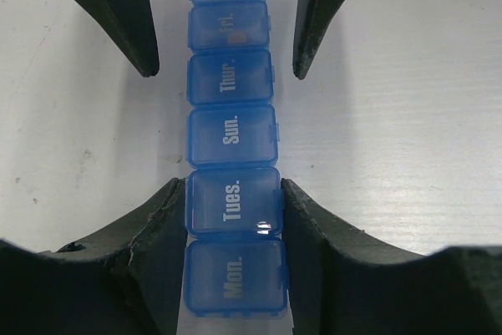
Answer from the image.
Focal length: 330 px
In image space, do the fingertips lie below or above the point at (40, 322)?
Above.
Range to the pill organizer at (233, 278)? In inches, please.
4.8 in.
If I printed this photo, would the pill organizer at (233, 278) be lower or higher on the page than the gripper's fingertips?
Lower.
